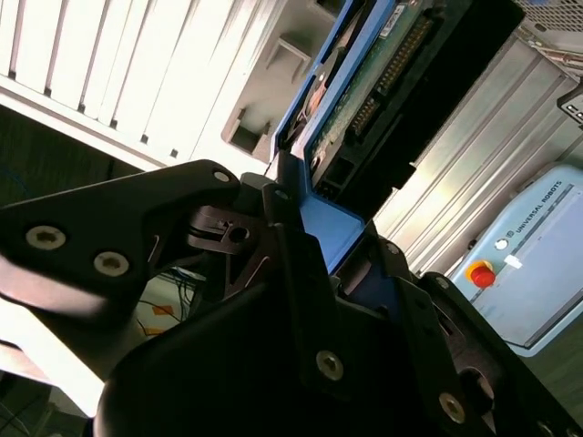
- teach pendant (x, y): (528, 254)
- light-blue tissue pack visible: no
